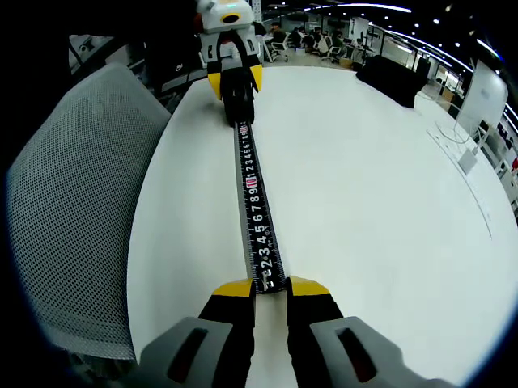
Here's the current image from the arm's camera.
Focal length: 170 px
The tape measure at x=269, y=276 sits 12cm from the camera.
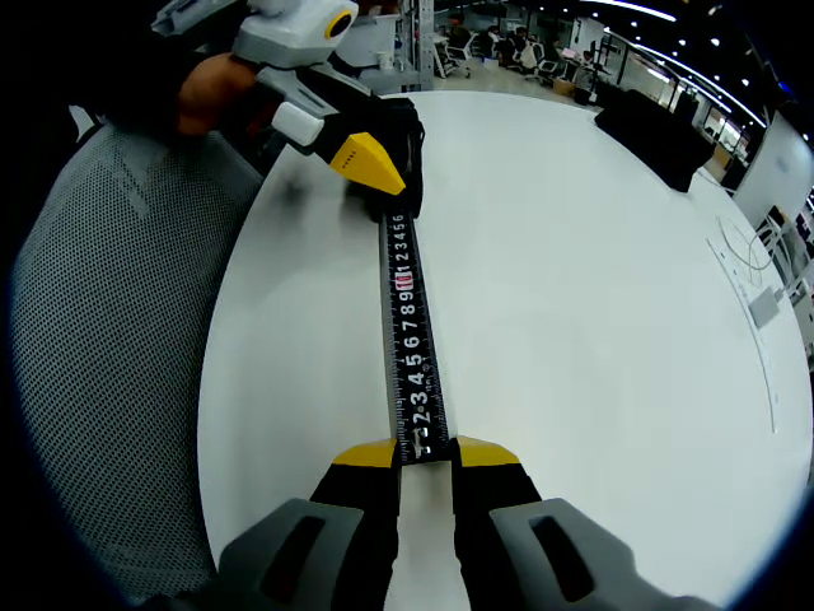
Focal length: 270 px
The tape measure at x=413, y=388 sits 13cm from the camera.
